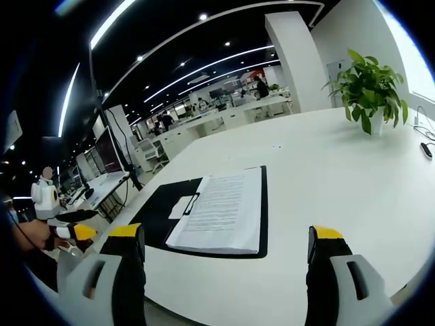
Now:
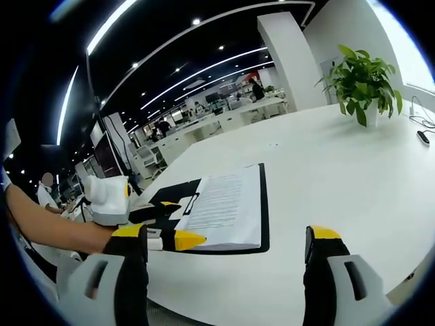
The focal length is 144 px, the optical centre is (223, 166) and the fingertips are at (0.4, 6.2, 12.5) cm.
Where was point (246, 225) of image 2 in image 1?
[245, 230]
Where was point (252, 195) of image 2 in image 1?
[253, 198]
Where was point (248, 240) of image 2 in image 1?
[247, 245]
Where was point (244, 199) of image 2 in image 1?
[244, 202]
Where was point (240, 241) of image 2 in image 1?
[239, 246]
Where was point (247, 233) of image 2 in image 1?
[246, 238]
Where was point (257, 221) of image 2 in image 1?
[256, 226]
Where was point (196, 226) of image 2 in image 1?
[195, 228]
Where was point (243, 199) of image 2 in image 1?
[244, 202]
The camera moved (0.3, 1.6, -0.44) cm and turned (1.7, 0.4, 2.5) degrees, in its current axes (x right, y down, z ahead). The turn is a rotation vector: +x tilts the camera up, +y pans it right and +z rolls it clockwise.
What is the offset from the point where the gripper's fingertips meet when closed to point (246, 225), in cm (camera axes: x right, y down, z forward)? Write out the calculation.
Match in image 1: (245, 230)
Lens distortion: small
Corrected for the turn = (245, 230) rotated by (-1.7, -0.4, -2.5) degrees = (247, 234)
Shift in y = 234 - 225 = 9 px, too small to triangulate
Estimated depth ≈ 26.3 cm
Right of the camera ≈ 4.6 cm
Down from the camera ≈ 11.8 cm
Offset = (right, down, depth) - fingertips = (4.6, 11.8, 26.3) - (0.4, 6.2, 12.5) = (4.2, 5.6, 13.8) cm
Would the fingertips close on that exact spot? no
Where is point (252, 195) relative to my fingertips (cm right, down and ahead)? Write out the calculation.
Match in image 1: (253, 198)
Lens distortion: small
Corrected for the turn = (253, 198) rotated by (-1.7, -0.4, -2.5) degrees = (254, 201)
Shift in y = 201 - 195 = 6 px, too small to triangulate
Estimated depth ≈ 34.4 cm
Right of the camera ≈ 7.2 cm
Down from the camera ≈ 7.2 cm
Offset = (right, down, depth) - fingertips = (7.2, 7.2, 34.4) - (0.4, 6.2, 12.5) = (6.8, 1.0, 21.9) cm
Would the fingertips close on that exact spot? no
